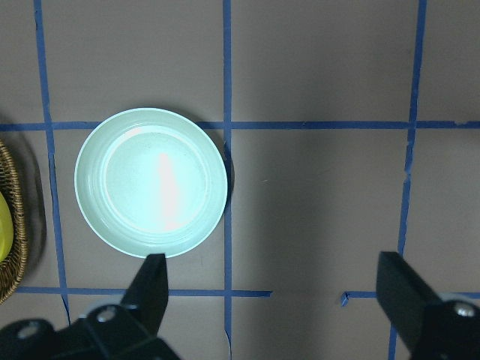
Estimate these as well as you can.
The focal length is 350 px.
### Does the plate at <151, 176> lie closer than 0.7 m to the tips of the claw?
yes

